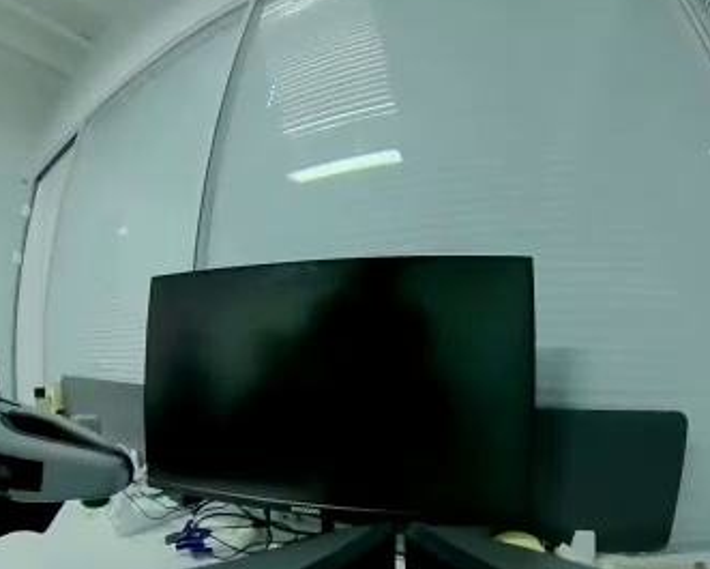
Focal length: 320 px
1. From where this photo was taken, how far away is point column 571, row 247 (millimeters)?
It's 497 mm away.
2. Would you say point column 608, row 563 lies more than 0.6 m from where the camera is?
No.
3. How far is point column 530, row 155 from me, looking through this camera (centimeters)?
Estimated at 56.3 cm.
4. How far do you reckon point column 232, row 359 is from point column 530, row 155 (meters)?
Looks like 0.627 m.
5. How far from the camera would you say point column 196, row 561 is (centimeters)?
That's 38.0 cm.
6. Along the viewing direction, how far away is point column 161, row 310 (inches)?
The depth is 21.3 in.
